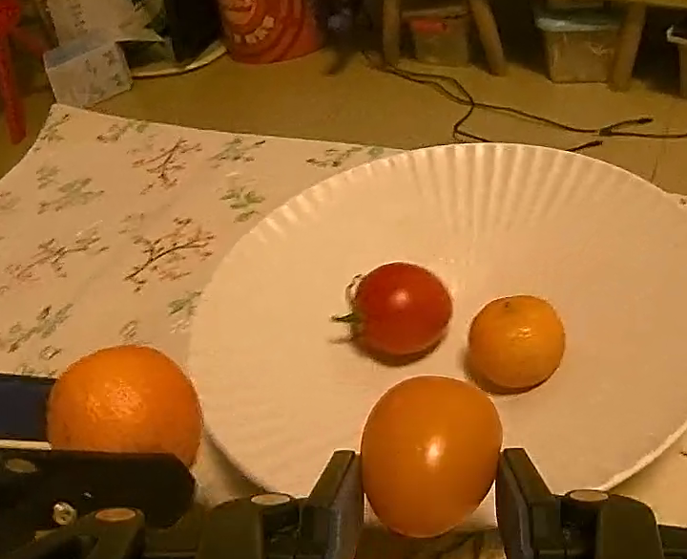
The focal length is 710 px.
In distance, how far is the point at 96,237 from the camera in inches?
16.94

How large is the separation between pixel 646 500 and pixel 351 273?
16.6cm

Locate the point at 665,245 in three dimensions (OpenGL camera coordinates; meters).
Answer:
(0.133, 0.015, -0.274)

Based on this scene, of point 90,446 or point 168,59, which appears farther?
point 168,59

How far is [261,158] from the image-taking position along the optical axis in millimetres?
456

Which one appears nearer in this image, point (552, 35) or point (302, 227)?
point (302, 227)

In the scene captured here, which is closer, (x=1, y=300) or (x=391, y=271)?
(x=391, y=271)

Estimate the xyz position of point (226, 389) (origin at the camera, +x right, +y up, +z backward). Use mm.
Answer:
(-45, -41, -264)

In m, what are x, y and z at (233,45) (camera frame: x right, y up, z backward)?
(-0.255, 0.522, -1.524)

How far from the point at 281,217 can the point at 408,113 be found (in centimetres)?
92.1

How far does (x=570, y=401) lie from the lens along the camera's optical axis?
25.1cm

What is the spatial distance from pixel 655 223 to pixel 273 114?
3.613 feet

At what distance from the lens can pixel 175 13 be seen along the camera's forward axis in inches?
56.76

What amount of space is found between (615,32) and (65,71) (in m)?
1.161

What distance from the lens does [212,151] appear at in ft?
1.576

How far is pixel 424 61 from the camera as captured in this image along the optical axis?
4.398 feet

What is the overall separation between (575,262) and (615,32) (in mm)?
967

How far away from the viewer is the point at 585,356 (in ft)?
0.877

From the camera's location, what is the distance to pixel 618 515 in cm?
8.8

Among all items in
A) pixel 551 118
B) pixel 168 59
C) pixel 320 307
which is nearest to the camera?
pixel 320 307

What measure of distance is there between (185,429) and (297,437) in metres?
0.079

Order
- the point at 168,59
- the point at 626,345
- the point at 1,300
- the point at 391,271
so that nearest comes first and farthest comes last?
the point at 626,345 → the point at 391,271 → the point at 1,300 → the point at 168,59

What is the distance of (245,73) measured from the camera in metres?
1.484
